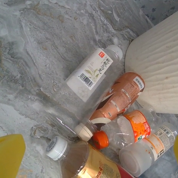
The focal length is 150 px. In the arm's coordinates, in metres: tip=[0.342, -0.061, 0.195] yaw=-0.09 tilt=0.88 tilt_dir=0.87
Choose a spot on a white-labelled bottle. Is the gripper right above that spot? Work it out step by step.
White-labelled bottle: pixel (87, 76)
Going straight down, the gripper lands at: (34, 130)
Offset right in the image ≈ 0.064 m
Offset up in the image ≈ 0.086 m
Image right, in the arm's axes = (cos(yaw), sin(yaw)) = (cos(-0.09), sin(-0.09)) = (0.996, -0.090)
Image up, in the arm's axes = (-sin(yaw), cos(yaw)) = (0.090, 0.996)
Move = offset right × image right + offset up × image up = 0.064 × (0.996, -0.090) + 0.086 × (0.090, 0.996) = (0.071, 0.080) m
Target = tip + move = (0.342, -0.061) + (0.071, 0.080) = (0.413, 0.019) m
Length of the move = √(0.071² + 0.080²) = 0.107 m
Lined up (within 0.02 m)? 0.107 ≥ 0.02, so no
